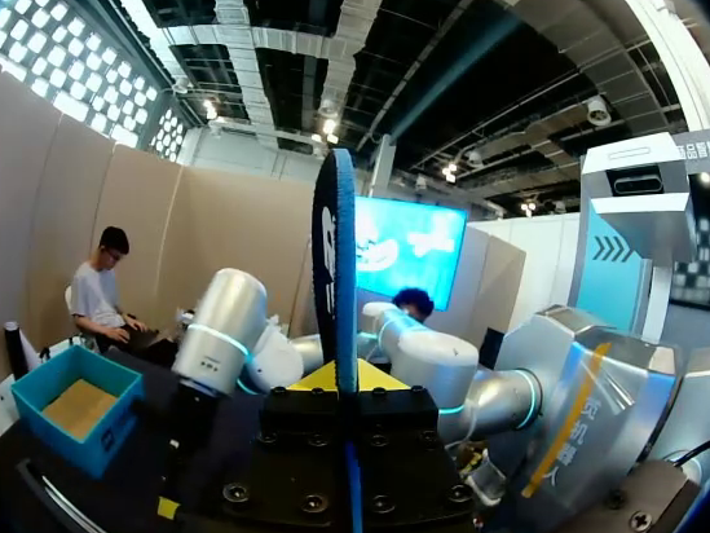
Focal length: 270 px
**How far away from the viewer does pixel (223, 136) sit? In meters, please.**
About 7.051 meters.

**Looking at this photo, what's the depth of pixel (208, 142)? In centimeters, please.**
About 696.9 centimeters.

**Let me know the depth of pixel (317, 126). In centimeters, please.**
About 651.1 centimeters.

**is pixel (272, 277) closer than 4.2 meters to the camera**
Yes.

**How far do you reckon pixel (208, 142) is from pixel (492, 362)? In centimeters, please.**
About 885.5 centimeters.

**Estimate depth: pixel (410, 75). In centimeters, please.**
About 416.3 centimeters.

